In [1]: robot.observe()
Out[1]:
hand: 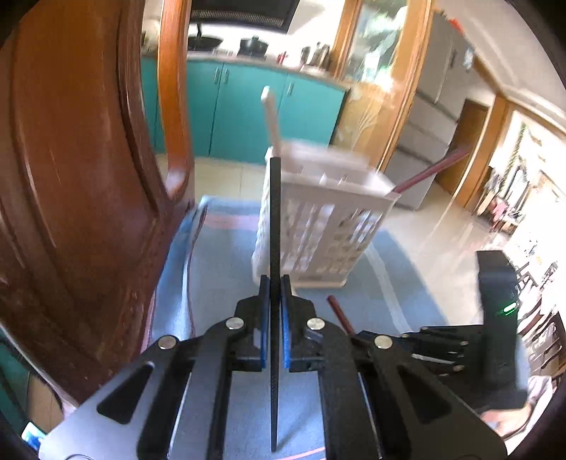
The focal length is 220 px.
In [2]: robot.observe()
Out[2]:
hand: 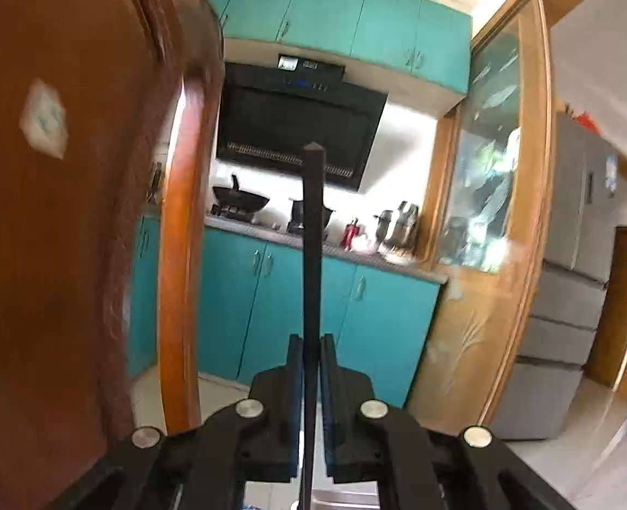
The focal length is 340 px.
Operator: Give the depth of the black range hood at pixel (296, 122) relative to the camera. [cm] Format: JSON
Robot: {"result_cm": 172.9}
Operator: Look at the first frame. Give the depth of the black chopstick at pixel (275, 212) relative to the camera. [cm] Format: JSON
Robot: {"result_cm": 12.4}
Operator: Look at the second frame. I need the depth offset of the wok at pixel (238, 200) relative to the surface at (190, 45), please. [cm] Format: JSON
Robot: {"result_cm": 137.2}
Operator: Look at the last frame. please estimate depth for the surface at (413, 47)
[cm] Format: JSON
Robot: {"result_cm": 151.8}
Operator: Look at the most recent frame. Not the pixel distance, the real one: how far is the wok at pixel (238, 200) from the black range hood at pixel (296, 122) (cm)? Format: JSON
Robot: {"result_cm": 54.7}
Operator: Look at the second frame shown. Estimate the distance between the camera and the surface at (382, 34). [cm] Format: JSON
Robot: {"result_cm": 151.5}
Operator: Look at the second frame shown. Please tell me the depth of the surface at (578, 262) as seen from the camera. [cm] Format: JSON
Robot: {"result_cm": 131.9}
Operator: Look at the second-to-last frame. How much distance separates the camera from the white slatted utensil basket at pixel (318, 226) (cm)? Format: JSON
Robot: {"result_cm": 21.0}
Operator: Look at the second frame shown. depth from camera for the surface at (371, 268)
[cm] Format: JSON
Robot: {"result_cm": 147.9}
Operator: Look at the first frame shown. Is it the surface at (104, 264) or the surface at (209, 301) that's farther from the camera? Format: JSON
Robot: {"result": "surface at (209, 301)"}
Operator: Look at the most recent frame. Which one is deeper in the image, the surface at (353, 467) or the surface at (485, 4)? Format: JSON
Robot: {"result": "surface at (485, 4)"}
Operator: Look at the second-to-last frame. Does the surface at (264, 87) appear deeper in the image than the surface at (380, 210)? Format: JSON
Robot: {"result": true}
